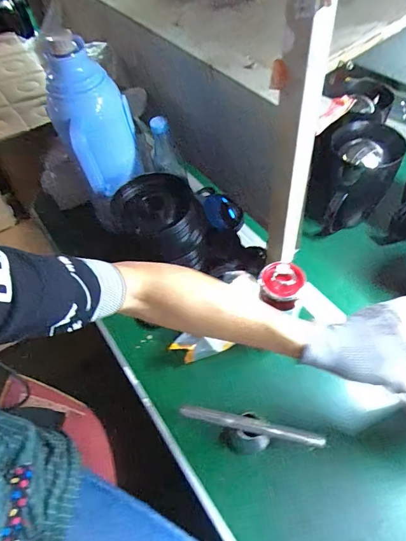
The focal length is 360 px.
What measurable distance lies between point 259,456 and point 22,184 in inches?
28.26

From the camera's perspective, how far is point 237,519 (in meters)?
0.52

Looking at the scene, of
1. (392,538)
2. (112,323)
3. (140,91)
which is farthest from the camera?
(140,91)

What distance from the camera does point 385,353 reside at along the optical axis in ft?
1.19

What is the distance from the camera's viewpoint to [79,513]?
0.47 metres

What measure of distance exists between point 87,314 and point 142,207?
0.32 m

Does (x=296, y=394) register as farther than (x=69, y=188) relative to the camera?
No

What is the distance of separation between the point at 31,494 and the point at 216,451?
26.2 centimetres

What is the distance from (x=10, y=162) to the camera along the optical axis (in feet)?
2.50

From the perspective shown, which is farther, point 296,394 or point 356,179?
point 356,179

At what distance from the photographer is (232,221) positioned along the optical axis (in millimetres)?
776

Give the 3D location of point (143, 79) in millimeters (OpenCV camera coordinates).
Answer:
(-124, -400, 779)

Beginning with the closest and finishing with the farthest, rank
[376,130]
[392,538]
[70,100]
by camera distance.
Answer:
[392,538] → [70,100] → [376,130]

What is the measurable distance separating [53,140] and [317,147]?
0.50 m

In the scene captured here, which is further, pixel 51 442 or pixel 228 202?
pixel 228 202

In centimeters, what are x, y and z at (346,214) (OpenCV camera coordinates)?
(30.2, -11.8, 76.2)

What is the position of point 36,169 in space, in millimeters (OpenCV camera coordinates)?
(-342, -207, 764)

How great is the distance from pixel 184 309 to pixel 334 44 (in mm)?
493

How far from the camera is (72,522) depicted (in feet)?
1.51

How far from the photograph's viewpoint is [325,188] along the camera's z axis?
744 millimetres

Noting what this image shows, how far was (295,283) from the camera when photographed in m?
0.50

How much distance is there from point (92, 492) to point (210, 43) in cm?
70.5

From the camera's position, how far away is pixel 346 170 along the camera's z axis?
2.321ft
